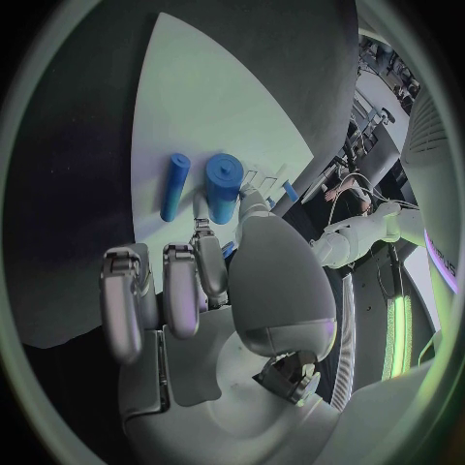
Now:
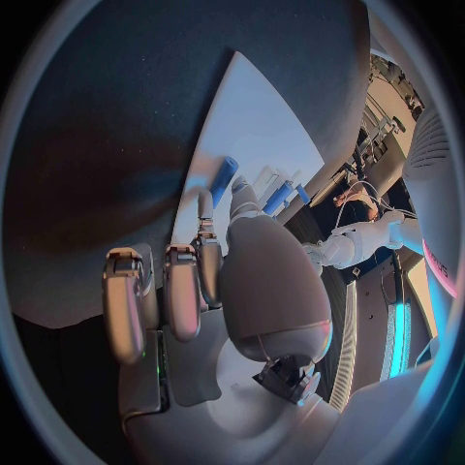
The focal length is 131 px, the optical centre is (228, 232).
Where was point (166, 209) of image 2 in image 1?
[119, 225]
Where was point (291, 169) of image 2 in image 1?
[275, 164]
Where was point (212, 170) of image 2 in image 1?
[162, 172]
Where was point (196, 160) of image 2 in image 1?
[136, 163]
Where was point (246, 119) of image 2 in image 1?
[196, 99]
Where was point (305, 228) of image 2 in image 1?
[298, 226]
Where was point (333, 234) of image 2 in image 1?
[326, 233]
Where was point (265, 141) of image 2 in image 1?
[233, 129]
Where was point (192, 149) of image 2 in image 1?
[130, 150]
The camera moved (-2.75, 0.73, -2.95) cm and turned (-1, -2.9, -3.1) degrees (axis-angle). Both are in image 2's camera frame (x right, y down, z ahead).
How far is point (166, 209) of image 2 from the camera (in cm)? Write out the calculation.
In image 1: (119, 225)
Lens distortion: too large to triangulate
Depth ≈ 12.8 cm
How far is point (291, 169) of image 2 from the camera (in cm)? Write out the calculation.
In image 1: (275, 164)
Lens distortion: too large to triangulate
Depth ≈ 20.9 cm
